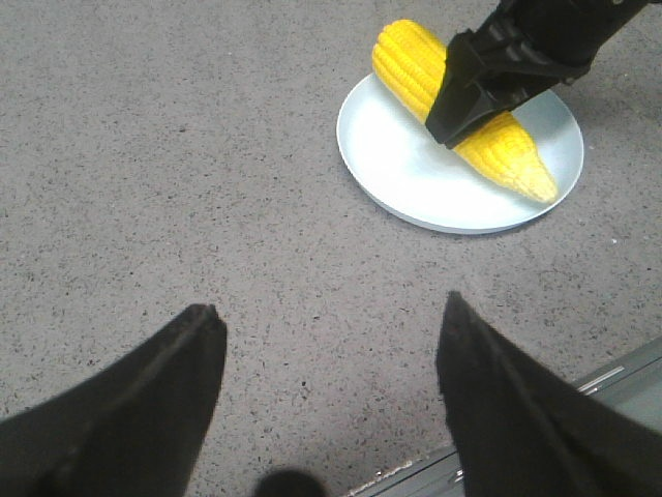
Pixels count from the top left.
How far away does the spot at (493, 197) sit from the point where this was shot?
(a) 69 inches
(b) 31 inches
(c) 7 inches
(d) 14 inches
(d) 14 inches
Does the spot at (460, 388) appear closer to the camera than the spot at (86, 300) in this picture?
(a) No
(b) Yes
(b) Yes
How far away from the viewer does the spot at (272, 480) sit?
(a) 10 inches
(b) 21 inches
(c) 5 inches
(a) 10 inches
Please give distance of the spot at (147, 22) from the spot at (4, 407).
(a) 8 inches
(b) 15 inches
(b) 15 inches
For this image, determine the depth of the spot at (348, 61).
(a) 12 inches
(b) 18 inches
(b) 18 inches
